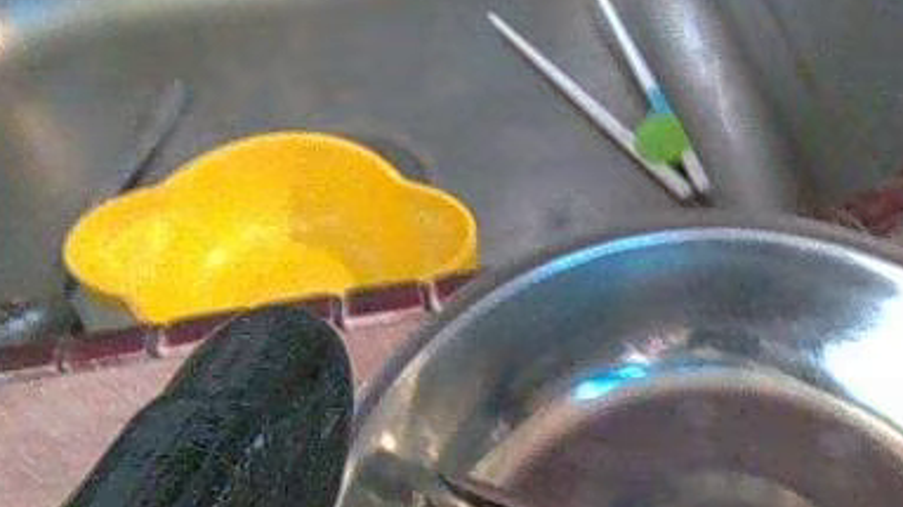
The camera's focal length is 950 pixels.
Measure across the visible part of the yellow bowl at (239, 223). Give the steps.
True size: about 13.8 cm
Edges: (65, 252), (442, 191)
Size in pixels = sqrt((442 - 65)^2 + (252 - 191)^2) = 382 px
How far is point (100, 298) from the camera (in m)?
0.340
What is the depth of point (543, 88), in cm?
46.6
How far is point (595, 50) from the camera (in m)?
0.476
